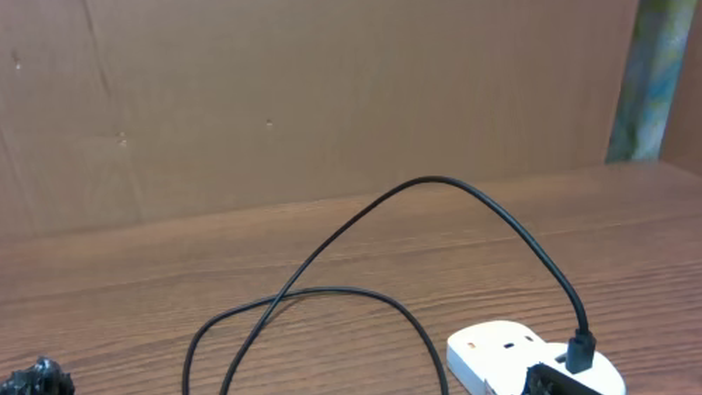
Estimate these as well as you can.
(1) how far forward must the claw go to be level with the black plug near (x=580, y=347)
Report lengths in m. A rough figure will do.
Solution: 0.12 meters.
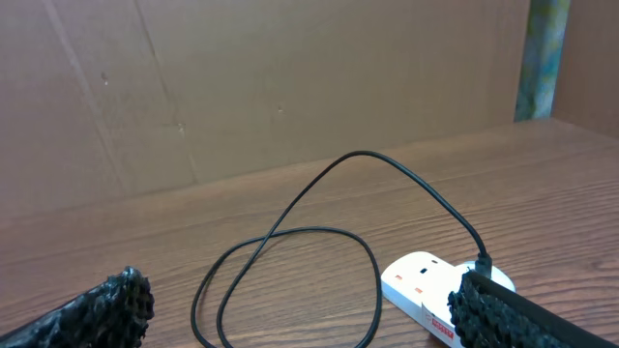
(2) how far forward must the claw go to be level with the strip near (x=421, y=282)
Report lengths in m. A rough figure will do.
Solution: 0.15 meters.
